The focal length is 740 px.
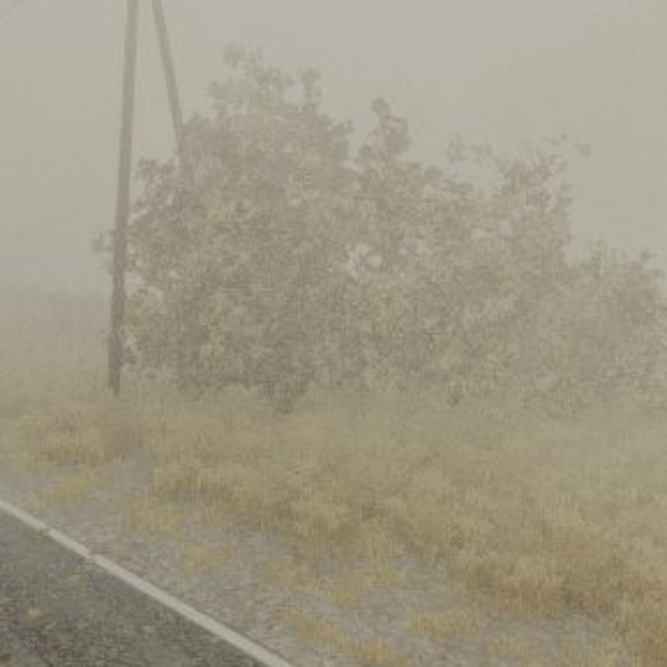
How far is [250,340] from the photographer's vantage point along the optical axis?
13.9m

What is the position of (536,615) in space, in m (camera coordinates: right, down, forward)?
(1.78, 2.56, 7.24)

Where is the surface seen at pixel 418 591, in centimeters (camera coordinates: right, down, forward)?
(78, 256, 768)

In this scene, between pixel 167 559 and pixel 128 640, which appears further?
pixel 167 559

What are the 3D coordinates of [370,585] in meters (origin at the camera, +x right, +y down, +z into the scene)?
(0.31, 2.50, 7.64)

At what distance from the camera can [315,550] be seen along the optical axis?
26.8ft

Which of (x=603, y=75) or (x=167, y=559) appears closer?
(x=167, y=559)

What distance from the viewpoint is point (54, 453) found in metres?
11.1

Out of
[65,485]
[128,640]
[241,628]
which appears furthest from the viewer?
[65,485]

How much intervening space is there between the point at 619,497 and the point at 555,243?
536cm

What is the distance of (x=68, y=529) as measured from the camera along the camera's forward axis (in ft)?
27.8

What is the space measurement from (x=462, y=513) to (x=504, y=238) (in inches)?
246

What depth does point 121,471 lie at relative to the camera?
11.0m

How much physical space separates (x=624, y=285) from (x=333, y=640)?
32.7 feet

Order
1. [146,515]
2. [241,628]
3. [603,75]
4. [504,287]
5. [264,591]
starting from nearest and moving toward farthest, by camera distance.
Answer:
[241,628] → [264,591] → [146,515] → [504,287] → [603,75]

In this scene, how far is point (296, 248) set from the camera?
1475 centimetres

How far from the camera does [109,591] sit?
6746 mm

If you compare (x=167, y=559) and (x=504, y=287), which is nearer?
(x=167, y=559)

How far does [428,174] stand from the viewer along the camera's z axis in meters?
14.8

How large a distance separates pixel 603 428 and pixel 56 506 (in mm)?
9368

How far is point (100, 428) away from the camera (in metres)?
12.5

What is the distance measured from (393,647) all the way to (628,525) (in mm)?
3877
